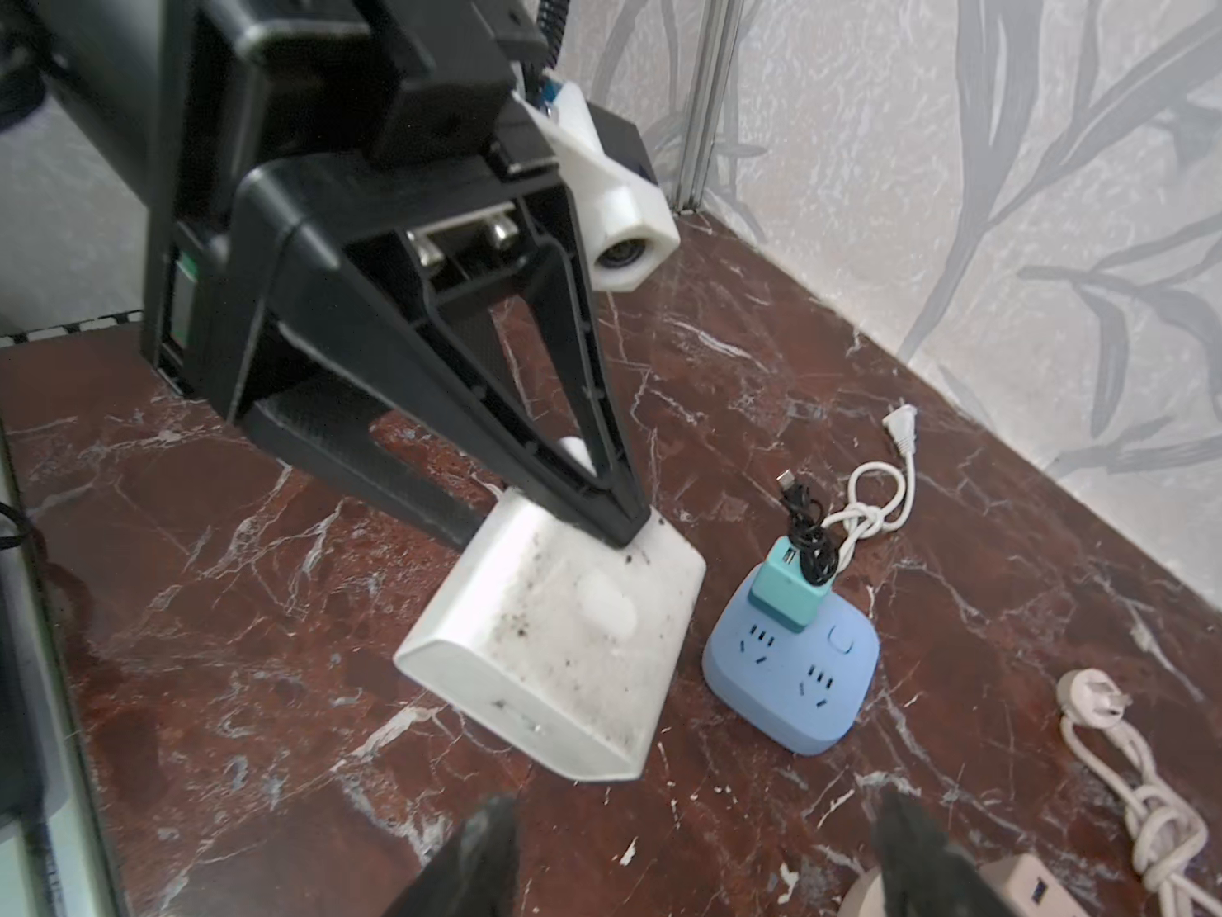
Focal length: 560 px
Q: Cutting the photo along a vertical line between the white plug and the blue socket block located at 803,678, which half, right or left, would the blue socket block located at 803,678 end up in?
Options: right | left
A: right
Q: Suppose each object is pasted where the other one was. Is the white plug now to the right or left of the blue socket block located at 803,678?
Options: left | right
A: right
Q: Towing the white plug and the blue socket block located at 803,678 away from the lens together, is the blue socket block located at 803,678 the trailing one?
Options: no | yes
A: no
